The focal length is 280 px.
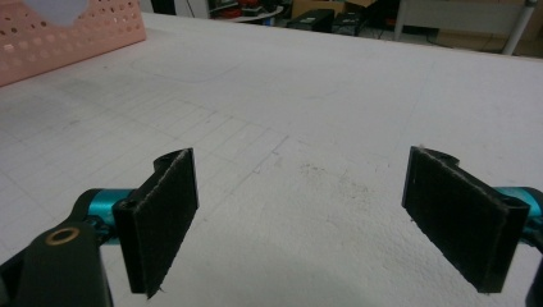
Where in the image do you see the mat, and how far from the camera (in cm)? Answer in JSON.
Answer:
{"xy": [307, 128], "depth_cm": 22.8}

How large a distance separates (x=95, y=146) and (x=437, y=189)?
237mm

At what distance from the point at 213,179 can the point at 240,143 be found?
0.137 feet

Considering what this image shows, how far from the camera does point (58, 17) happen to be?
34.9 cm

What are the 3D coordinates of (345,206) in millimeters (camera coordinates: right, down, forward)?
(43, 31, 162)

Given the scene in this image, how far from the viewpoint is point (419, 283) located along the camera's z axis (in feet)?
0.411

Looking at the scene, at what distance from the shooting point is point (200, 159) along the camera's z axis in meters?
0.203

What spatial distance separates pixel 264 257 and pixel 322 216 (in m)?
0.040

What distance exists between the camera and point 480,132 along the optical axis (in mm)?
212

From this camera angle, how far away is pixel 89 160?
0.209m

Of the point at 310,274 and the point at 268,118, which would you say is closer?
the point at 310,274

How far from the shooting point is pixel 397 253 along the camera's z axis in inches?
5.39

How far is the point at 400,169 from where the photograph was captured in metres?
0.184

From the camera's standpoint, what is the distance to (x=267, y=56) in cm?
36.2

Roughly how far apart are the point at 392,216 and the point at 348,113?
0.368 ft

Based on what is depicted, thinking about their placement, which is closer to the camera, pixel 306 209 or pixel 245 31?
pixel 306 209

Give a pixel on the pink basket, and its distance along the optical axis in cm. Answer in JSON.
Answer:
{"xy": [71, 32], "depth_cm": 36.6}

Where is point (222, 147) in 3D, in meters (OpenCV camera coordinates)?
(-0.037, -0.004, 0.213)
